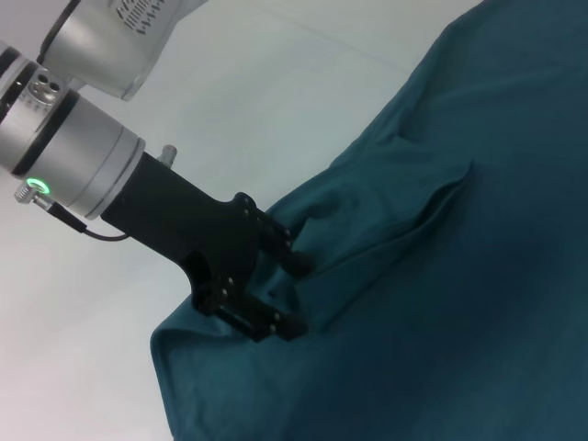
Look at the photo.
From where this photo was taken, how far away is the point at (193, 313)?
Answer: approximately 0.432 m
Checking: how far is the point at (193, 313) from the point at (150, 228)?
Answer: approximately 0.128 m
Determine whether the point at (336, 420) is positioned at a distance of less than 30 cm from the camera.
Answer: no
